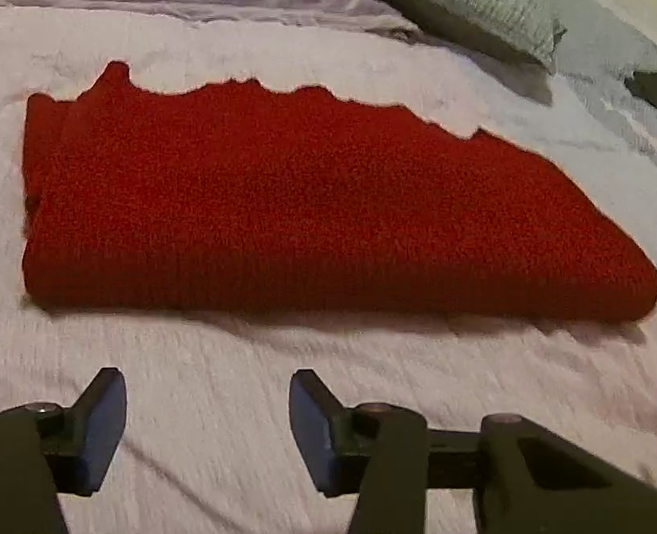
Prompt: Compute the depth of point x=214, y=500 in camera coordinates. Roughly is fine. Reply in plain English.
Response: In camera coordinates, point x=214, y=500 has a depth of 21 centimetres.

Prompt: What distance separates point x=498, y=478 from the camera? Roughly is fine. Reply in plain English.
Response: The z-distance from the camera to point x=498, y=478 is 8 centimetres.

Prompt: What's farther from the viewpoint: point x=303, y=485 or point x=571, y=302? Reply in plain English.
Response: Comparing how far point x=303, y=485 and point x=571, y=302 are from the camera, the farther is point x=571, y=302.

Prompt: Quick sanity check: point x=497, y=309 more than 71 centimetres out from the camera?
Response: No.

Prompt: How do point x=437, y=225 and point x=275, y=9 compare, which is closer to the camera? Reply in plain English.
Response: Between point x=437, y=225 and point x=275, y=9, the lens is nearest to point x=437, y=225.

Prompt: Q: distance between point x=275, y=9 and point x=214, y=500? Roughly is fine. Reply in plain English.
Response: Point x=214, y=500 lies at a distance from point x=275, y=9 of about 70 centimetres.

